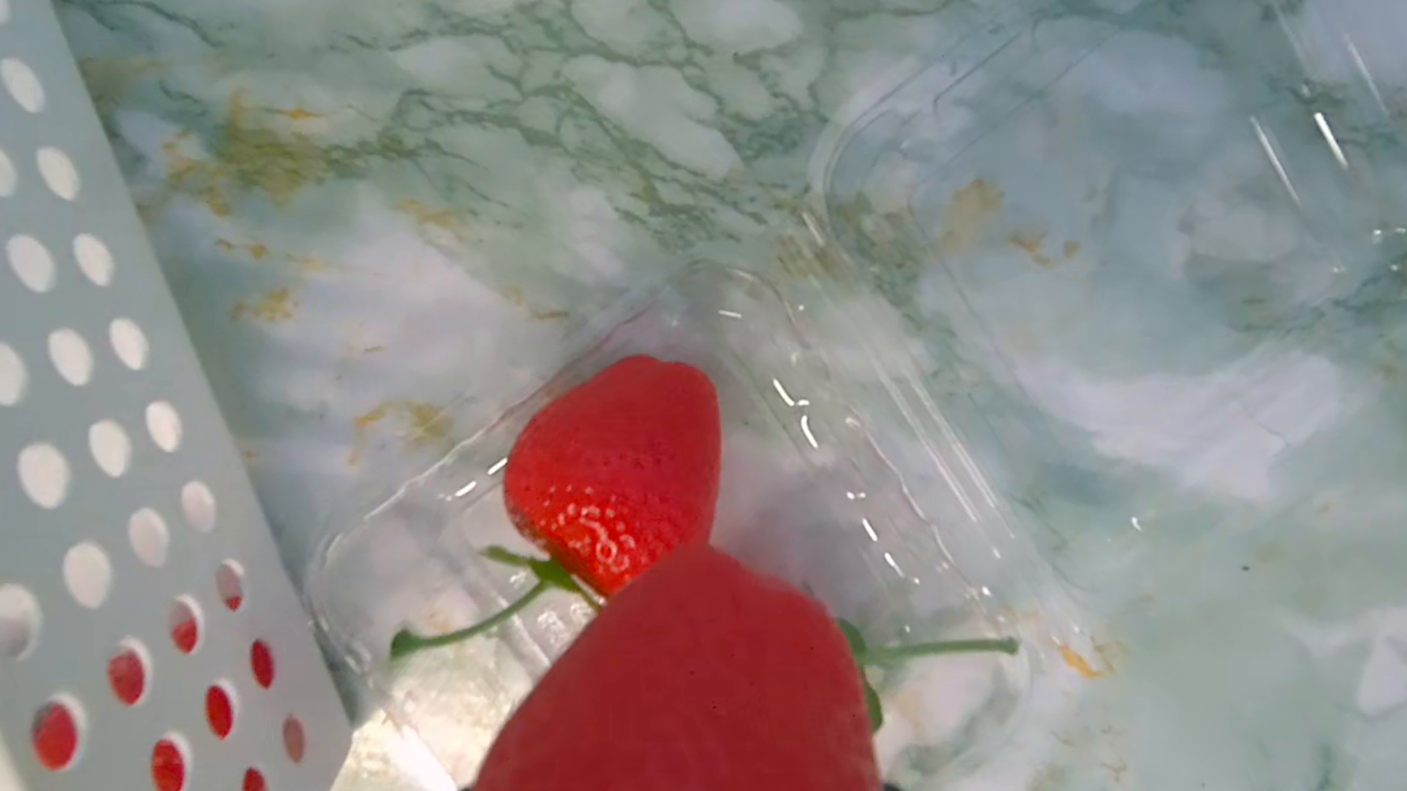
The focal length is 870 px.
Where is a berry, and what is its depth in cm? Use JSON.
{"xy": [616, 469], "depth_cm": 14.4}
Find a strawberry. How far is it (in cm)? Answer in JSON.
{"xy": [670, 764], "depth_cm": 7.3}
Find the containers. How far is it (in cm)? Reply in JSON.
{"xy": [880, 441], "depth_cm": 18.2}
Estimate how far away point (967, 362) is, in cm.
18.0
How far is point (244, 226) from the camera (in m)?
0.176
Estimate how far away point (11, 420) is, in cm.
12.2
